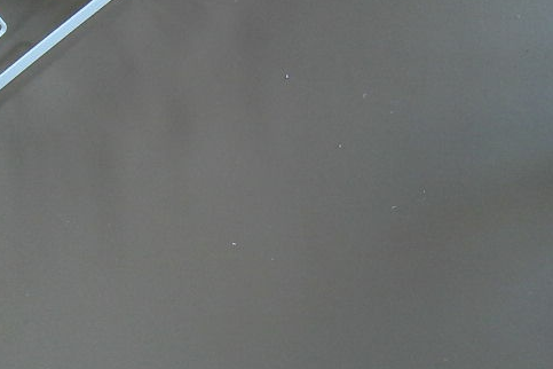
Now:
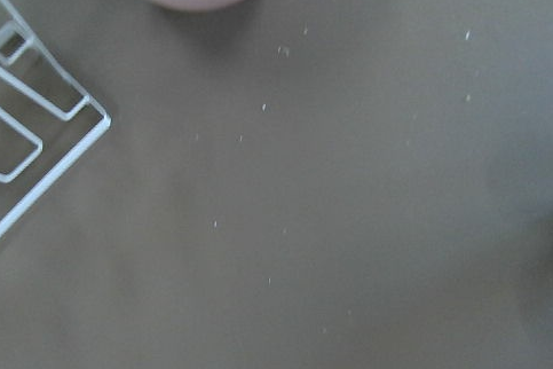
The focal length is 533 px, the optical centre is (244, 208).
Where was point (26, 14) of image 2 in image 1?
out of view
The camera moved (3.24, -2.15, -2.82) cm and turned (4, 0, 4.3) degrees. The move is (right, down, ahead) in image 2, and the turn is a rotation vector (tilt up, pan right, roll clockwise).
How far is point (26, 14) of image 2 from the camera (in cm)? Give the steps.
In image 1: out of view, so can't triangulate
Estimated depth ≈ 44.6 cm
